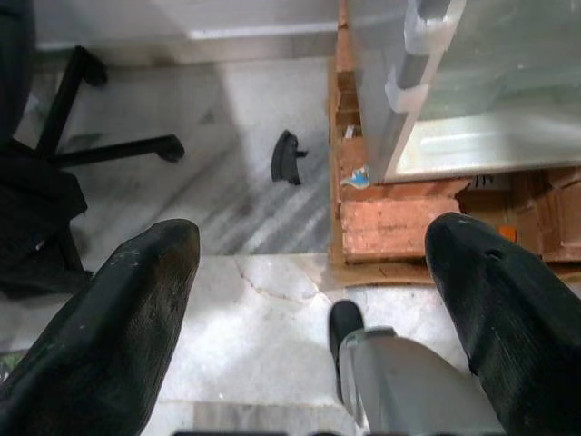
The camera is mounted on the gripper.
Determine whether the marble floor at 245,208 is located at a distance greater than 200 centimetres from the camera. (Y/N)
N
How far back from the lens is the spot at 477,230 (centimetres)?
8.3 centimetres
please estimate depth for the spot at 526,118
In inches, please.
20.4 inches
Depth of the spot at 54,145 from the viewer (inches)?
31.5 inches
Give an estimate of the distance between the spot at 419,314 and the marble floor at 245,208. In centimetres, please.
40.8 centimetres
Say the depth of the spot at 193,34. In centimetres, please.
83.2 centimetres
